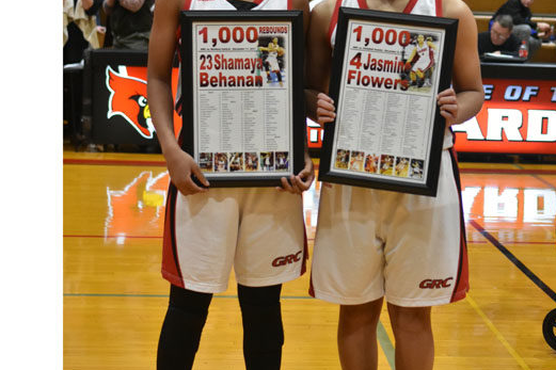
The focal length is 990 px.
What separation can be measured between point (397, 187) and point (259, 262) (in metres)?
0.52

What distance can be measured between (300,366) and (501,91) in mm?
5766

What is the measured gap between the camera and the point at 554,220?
25.0 ft

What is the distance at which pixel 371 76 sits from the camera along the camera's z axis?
121 inches

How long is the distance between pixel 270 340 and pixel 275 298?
15cm

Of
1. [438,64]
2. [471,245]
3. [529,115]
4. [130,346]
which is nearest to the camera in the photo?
[438,64]

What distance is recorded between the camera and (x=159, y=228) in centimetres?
695

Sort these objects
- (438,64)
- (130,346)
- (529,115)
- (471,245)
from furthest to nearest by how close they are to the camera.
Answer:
1. (529,115)
2. (471,245)
3. (130,346)
4. (438,64)

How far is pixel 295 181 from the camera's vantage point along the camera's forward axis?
123 inches

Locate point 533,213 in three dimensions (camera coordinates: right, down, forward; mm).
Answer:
(2015, 228, 7758)

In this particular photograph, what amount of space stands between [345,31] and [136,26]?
7.28 m

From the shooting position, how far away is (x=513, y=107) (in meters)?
9.64

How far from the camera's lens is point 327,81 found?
10.7ft

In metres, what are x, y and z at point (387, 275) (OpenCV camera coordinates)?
(0.36, 0.30, 3.24)

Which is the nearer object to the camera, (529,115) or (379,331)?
(379,331)

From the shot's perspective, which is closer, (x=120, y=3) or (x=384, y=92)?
(x=384, y=92)

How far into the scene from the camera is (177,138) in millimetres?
3506

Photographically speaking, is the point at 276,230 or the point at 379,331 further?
the point at 379,331

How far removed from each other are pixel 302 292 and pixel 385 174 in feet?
8.82

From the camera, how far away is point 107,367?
4471 millimetres

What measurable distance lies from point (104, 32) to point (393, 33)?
8.08 meters

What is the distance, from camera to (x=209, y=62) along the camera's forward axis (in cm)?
311

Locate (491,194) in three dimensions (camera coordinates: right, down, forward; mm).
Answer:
(1826, 82, 8427)
